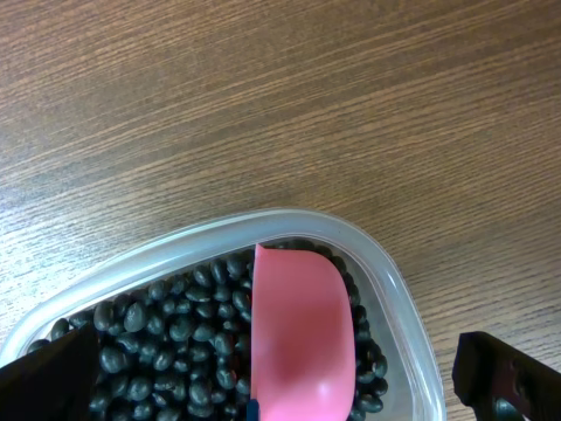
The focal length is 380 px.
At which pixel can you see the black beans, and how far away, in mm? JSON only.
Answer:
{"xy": [165, 339], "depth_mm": 152}

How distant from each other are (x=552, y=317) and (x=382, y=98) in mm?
146

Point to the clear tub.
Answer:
[409, 322]

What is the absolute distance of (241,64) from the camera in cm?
20.8

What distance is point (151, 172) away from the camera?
0.697ft

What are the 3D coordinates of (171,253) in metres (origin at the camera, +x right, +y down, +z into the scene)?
(-0.039, 0.015, 0.137)

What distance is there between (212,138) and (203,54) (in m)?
0.047

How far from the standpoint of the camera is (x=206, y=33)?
210 mm

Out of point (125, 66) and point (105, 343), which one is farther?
point (125, 66)

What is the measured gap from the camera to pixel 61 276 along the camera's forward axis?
0.712 feet

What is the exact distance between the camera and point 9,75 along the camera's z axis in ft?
0.717

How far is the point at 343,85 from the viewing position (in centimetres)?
20.4

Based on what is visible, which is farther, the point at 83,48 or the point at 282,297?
the point at 83,48

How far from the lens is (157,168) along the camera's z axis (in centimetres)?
21.2

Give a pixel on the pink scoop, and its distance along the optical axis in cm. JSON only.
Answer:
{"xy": [302, 328], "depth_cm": 12.6}

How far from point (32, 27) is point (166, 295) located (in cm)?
18.2

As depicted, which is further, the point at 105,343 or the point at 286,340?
the point at 105,343

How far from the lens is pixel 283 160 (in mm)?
207

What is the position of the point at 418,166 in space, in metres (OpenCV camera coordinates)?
(0.074, -0.023, 0.202)

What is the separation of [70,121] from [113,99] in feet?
0.092
